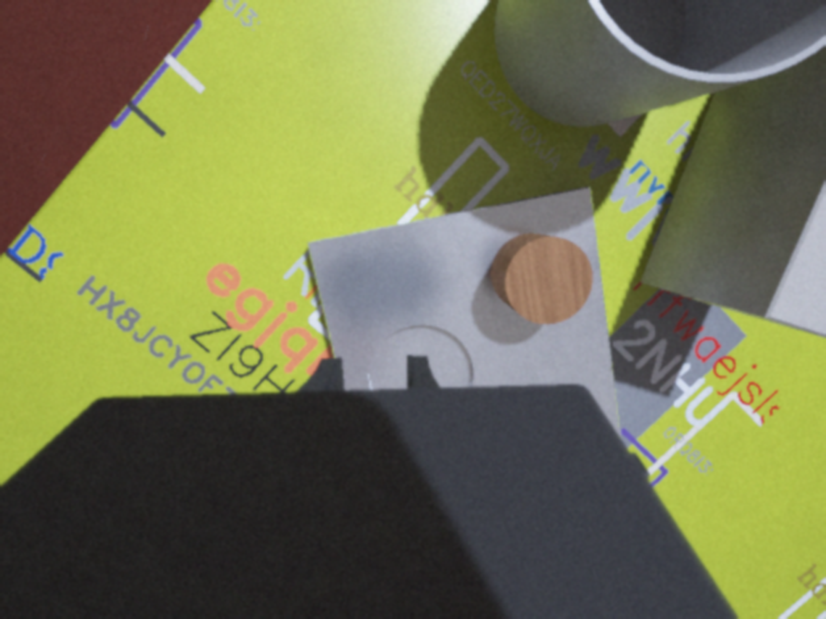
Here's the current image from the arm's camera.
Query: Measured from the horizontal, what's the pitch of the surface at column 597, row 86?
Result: Around 88 degrees.
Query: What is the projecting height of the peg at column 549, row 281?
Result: Around 1.1 inches.
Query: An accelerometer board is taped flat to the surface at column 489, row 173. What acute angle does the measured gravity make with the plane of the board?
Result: Around 90 degrees.
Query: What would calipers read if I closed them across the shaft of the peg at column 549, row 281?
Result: Around 1.3 inches.
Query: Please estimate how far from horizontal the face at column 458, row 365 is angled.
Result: Around 0 degrees.
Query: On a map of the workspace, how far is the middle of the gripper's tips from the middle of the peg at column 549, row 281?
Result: Around 2.5 inches.
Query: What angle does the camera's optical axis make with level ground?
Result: Around 79 degrees.
